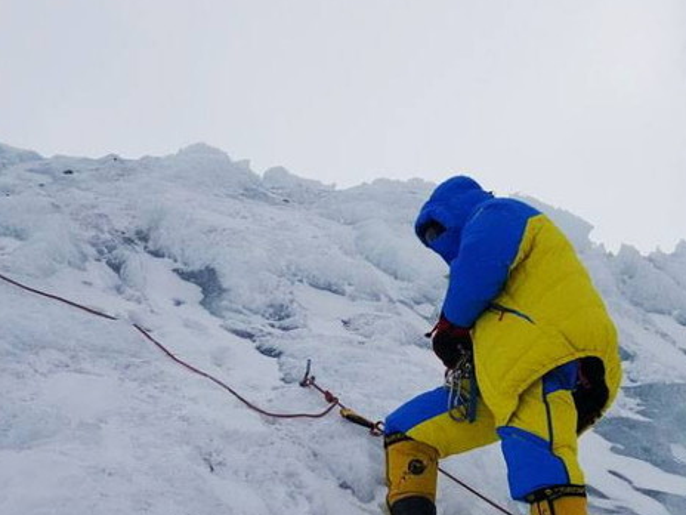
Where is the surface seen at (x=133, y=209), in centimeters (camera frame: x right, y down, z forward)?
(-206, -47, 790)

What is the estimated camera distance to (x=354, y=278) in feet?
24.7

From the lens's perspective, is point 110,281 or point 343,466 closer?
point 343,466

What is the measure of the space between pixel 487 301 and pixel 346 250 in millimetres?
4896

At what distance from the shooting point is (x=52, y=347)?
451cm

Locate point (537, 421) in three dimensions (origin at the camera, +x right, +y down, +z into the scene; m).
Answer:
(0.79, 0.66, 3.28)

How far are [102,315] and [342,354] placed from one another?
165cm

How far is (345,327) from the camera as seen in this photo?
254 inches

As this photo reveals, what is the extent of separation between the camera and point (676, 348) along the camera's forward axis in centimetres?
837

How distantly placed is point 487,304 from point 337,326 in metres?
2.94

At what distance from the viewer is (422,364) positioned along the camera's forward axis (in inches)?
234

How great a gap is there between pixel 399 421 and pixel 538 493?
94 centimetres

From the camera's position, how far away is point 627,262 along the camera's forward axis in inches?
404

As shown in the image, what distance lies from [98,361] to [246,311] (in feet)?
6.57

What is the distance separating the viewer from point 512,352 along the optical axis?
11.1 feet

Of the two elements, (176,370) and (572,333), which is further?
(176,370)

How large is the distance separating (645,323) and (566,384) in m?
5.97

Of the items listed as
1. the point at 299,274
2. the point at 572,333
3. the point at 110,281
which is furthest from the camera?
the point at 299,274

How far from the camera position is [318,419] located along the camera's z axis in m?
4.41

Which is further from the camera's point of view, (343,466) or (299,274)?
(299,274)

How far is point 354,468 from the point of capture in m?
4.09

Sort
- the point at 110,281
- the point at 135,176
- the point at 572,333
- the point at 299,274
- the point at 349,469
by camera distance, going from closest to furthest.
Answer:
the point at 572,333 < the point at 349,469 < the point at 110,281 < the point at 299,274 < the point at 135,176

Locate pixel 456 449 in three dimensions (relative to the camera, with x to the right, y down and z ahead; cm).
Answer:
(54, 92, 387)
